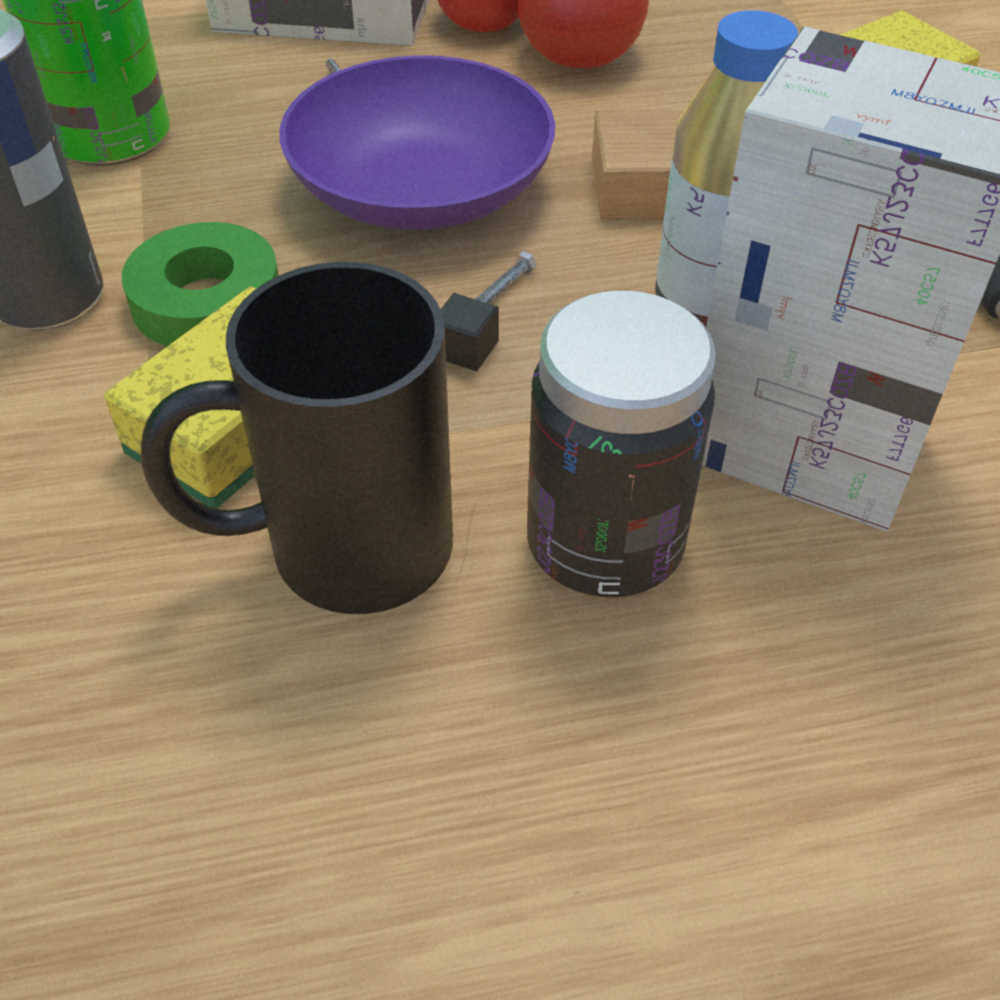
Would the spot at pixel (x=566, y=130) be more than 0.35m from the camera in this shot? Return a boolean.
true

Going by depth from the camera, is the spot at pixel (x=287, y=367) the nearer one relative to the bowl at (x=417, y=140)? Return a boolean.
true

Range to the jar at (x=617, y=441)?
0.378m

Measure the spot at pixel (x=497, y=446) to the jar at (x=617, y=441), straight line.
0.124m

How do the box at (x=850, y=268) and the spot at pixel (x=497, y=446) compare, which is closer to the camera?
the box at (x=850, y=268)

Give the depth of the spot at pixel (x=712, y=11) relative to the camera.
0.744m

What's farther from the viewpoint: the spot at pixel (x=153, y=751) or the spot at pixel (x=153, y=380)?
the spot at pixel (x=153, y=380)

